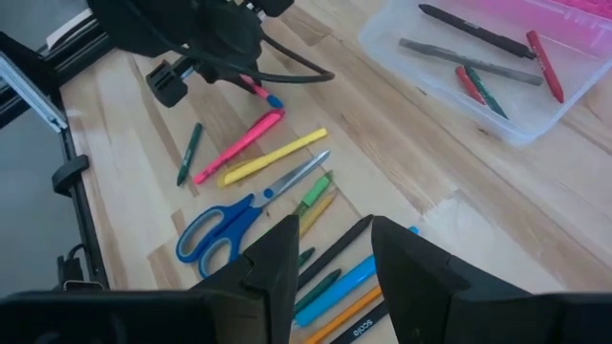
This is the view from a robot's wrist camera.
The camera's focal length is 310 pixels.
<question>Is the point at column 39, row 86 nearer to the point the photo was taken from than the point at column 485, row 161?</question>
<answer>Nope.</answer>
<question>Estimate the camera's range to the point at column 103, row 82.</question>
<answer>The camera is 20.3 inches from the point at column 103, row 82.</answer>
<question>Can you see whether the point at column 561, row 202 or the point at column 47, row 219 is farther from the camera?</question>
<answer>That would be the point at column 47, row 219.</answer>
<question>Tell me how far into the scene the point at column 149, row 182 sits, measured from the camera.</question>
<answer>I'd estimate 15.7 inches.</answer>
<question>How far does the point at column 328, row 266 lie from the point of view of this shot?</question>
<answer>11.6 inches.</answer>
